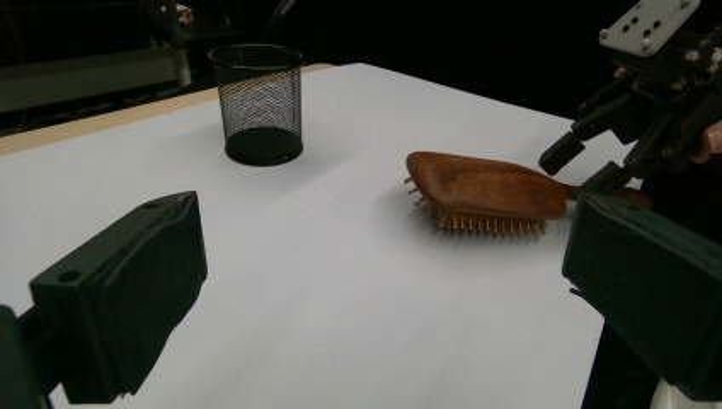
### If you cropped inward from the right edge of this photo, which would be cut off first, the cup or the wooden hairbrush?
the wooden hairbrush

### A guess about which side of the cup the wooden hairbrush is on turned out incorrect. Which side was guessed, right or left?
left

